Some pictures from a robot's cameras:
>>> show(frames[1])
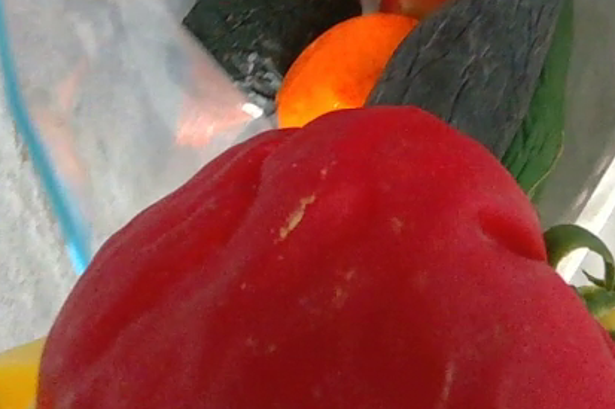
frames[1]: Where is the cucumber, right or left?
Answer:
right
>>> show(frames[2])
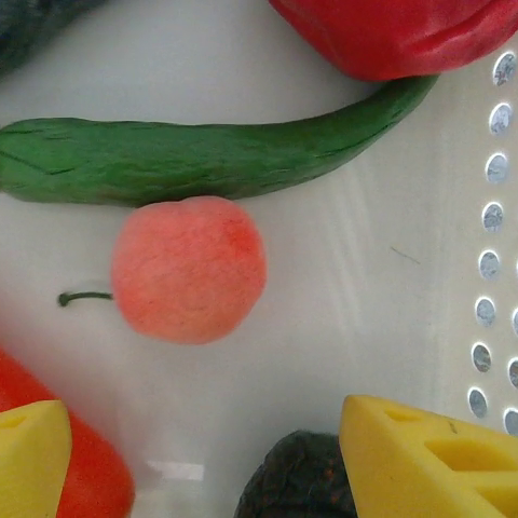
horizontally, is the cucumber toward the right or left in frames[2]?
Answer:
left
